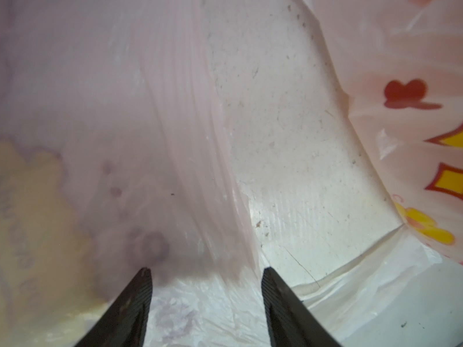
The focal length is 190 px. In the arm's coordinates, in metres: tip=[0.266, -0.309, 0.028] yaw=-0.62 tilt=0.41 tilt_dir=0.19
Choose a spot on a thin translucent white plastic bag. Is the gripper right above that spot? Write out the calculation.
Thin translucent white plastic bag: pixel (82, 186)
Spot straight below the gripper: (198, 261)
Error right in the image ~ -0.053 m
Error up in the image ~ 0.045 m
Image right, in the arm's axes = (cos(yaw), sin(yaw)) = (cos(-0.62), sin(-0.62)) = (0.814, -0.581)
Image up, in the arm's axes = (-sin(yaw), cos(yaw)) = (0.581, 0.814)
Move = error right * image right + error up * image up = -0.053 * (0.814, -0.581) + 0.045 * (0.581, 0.814) = (-0.017, 0.067) m
New position = tip + move = (0.266, -0.309) + (-0.017, 0.067) = (0.249, -0.242) m
Distance to move = sqrt((-0.017)**2 + 0.067**2) = 0.069 m
Lined up (within 0.02 m)? 0.069 >= 0.02, so no
